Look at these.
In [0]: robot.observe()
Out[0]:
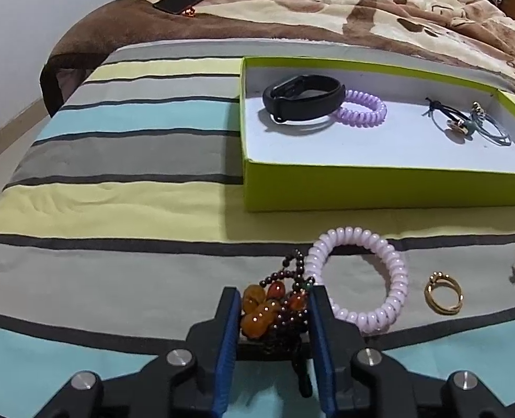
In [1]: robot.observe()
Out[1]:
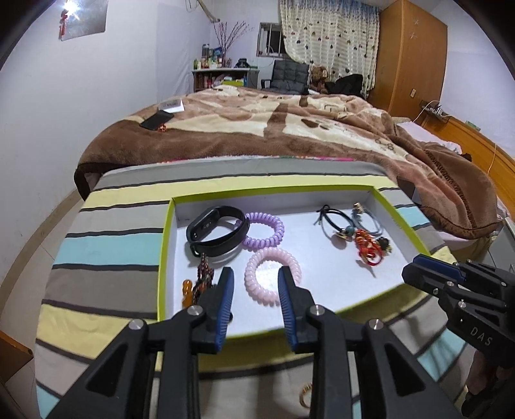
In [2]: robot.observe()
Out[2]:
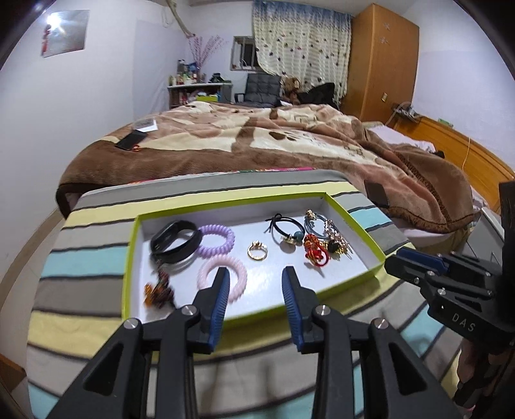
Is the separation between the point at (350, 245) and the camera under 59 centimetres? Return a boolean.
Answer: True
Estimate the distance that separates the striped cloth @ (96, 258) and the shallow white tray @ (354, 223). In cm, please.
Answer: It's about 34.9 centimetres.
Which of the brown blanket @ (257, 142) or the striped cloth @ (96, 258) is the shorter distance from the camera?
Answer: the striped cloth
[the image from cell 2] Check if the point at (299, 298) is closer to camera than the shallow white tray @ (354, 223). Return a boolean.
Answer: True
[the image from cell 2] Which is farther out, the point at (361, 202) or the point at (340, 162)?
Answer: It's the point at (340, 162).
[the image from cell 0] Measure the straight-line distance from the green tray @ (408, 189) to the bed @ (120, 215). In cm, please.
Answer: Close to 16.1 centimetres.
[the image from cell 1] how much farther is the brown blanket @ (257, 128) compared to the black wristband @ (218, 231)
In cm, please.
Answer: About 44.3 centimetres.
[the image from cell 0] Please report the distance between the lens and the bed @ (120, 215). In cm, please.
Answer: It's roughly 17.0 centimetres from the lens.
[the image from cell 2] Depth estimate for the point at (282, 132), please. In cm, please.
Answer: About 87.7 centimetres from the camera.
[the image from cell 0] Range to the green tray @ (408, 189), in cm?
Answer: It's 16.4 centimetres away.
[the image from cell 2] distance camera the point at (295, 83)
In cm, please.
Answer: Its depth is about 193.1 centimetres.
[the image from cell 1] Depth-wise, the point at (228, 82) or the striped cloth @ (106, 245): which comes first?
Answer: It's the striped cloth @ (106, 245).
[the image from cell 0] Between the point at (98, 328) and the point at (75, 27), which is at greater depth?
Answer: The point at (75, 27) is more distant.
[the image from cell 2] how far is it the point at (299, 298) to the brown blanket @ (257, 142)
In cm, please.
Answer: About 75.2 centimetres, straight-line.
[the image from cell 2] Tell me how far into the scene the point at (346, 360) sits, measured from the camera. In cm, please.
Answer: Around 4.9 centimetres.
